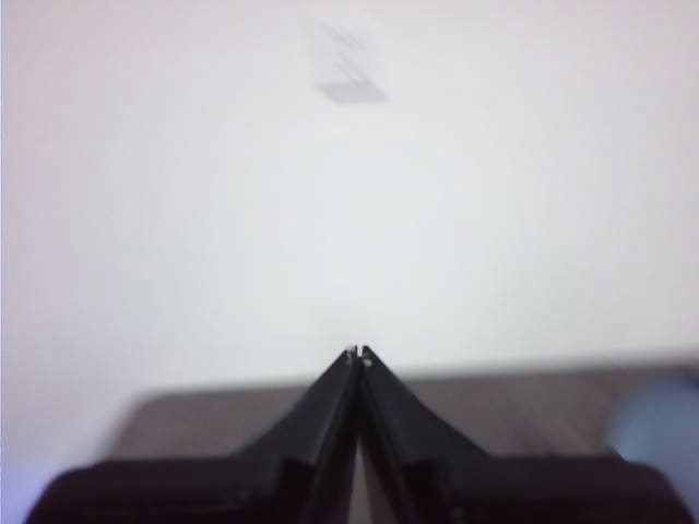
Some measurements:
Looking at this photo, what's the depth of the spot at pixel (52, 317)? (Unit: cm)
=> 81.1 centimetres
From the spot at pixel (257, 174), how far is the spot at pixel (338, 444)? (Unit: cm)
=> 70.5 centimetres
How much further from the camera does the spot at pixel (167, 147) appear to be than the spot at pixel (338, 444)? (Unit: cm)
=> 64.8 centimetres
